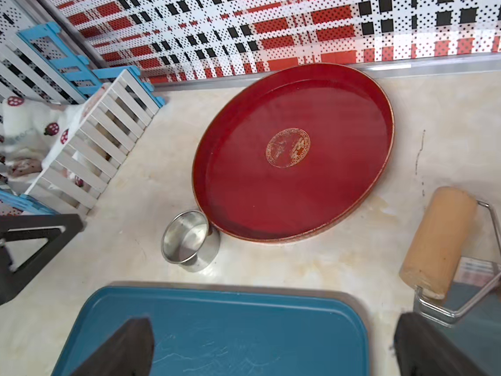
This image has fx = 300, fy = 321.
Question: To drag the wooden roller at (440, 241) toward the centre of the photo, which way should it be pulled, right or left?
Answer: Left.

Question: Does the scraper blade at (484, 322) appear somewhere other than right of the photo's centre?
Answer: No.

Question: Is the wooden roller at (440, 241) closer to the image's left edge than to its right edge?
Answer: No.

